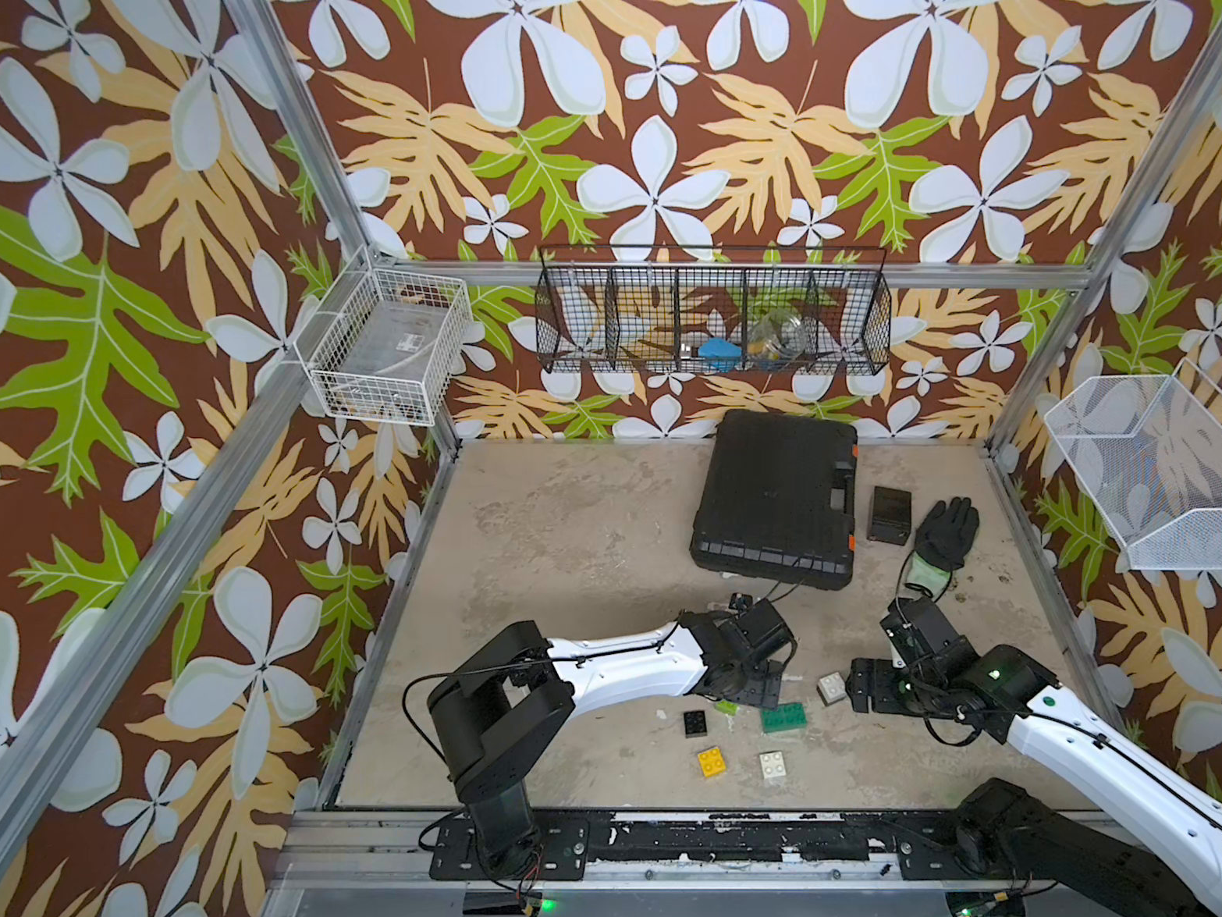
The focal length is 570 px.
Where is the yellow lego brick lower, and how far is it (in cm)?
(712, 761), 81.2 cm
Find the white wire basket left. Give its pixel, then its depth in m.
(388, 343), 0.869 m
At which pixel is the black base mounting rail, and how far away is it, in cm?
(550, 851), 75.1 cm
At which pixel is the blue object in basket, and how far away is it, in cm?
(720, 354), 95.5 cm
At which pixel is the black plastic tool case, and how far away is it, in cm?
(778, 484), 108.5 cm
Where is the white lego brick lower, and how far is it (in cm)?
(772, 769), 80.4 cm
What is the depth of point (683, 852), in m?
0.758
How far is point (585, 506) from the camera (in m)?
1.127
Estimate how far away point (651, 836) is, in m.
0.768
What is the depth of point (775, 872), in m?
0.746
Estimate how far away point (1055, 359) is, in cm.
106.0
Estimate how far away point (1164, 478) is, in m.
0.816
